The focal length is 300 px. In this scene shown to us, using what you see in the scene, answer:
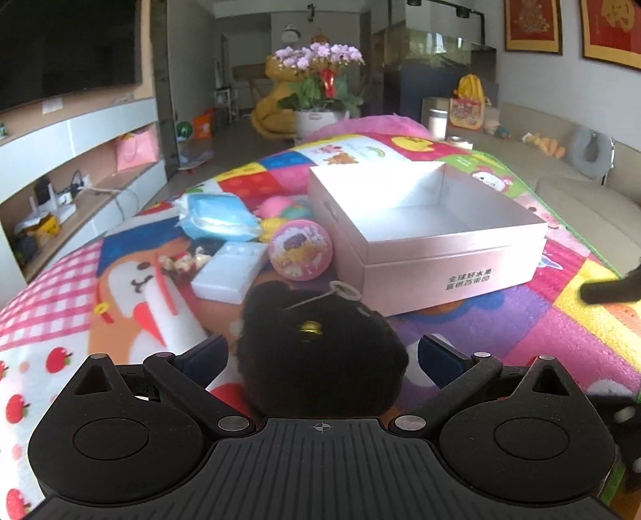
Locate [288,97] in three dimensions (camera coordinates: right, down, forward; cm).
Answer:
(-15.2, -76.6, 122.5)

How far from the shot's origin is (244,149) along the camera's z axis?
9.667ft

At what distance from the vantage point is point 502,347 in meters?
0.199

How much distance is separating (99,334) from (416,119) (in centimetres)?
245.4

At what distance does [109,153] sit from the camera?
64.75 inches

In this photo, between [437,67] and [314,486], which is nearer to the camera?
[314,486]

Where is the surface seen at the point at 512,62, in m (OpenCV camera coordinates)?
(1.616, -1.711, 1.718)

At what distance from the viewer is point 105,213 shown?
128.2 centimetres

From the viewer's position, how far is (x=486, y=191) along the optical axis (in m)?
0.314

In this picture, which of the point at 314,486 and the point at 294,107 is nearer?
the point at 314,486

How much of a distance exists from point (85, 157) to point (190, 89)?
265.2 centimetres

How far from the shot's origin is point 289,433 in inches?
2.26

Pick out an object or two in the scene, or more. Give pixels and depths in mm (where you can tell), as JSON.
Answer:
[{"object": "flat white case", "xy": [230, 272], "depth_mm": 257}, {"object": "black fuzzy plush toy", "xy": [316, 311]}, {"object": "flower pot", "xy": [316, 115], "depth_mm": 1191}, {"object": "blue wipes pack", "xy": [216, 216], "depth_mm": 273}, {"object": "snack packet", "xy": [180, 259]}, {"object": "colourful play mat", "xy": [520, 339], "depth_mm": 203}]

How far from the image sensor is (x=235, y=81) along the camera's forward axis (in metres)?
4.732

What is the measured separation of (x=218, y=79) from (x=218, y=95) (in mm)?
406

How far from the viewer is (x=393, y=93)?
216.5cm

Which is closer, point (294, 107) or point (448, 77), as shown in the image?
point (294, 107)

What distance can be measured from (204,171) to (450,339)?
2.560m
